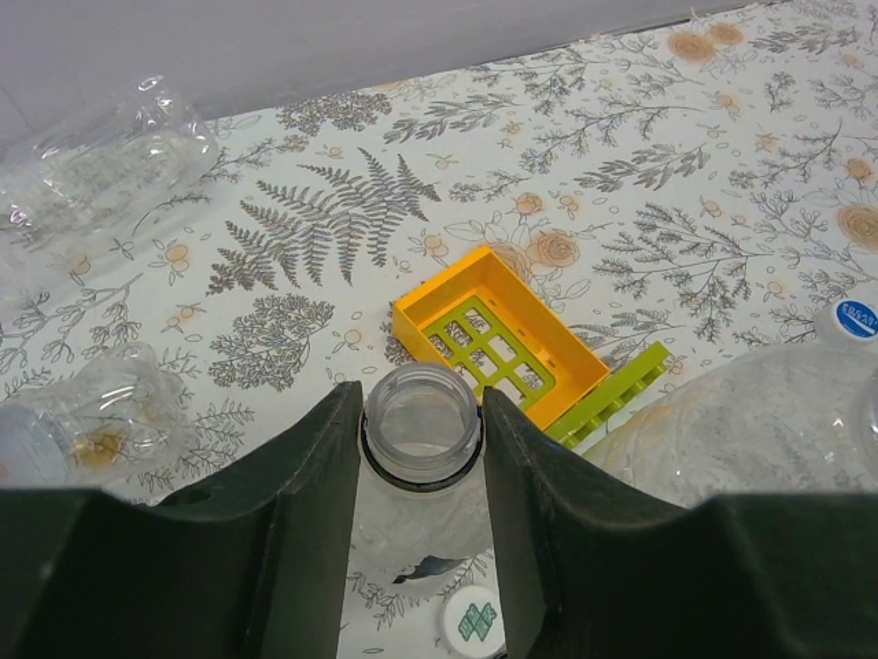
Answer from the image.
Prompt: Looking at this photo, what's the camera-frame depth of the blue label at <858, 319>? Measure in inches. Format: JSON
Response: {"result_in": 12}

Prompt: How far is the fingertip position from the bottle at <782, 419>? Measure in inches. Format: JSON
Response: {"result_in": 3}

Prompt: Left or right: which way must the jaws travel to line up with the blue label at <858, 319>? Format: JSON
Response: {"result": "right"}

